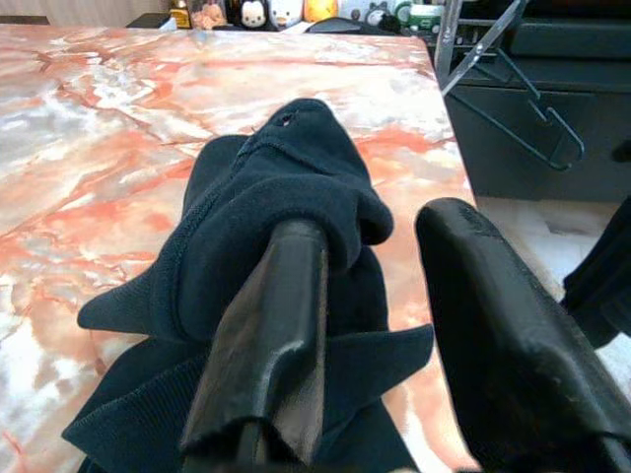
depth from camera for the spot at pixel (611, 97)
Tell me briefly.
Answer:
The camera is separated from the spot at pixel (611, 97) by 83.9 cm.
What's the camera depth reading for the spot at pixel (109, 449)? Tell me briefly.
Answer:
The z-distance from the camera to the spot at pixel (109, 449) is 14.4 cm.
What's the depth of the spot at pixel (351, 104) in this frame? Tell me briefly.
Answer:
The z-distance from the camera to the spot at pixel (351, 104) is 42.8 cm.
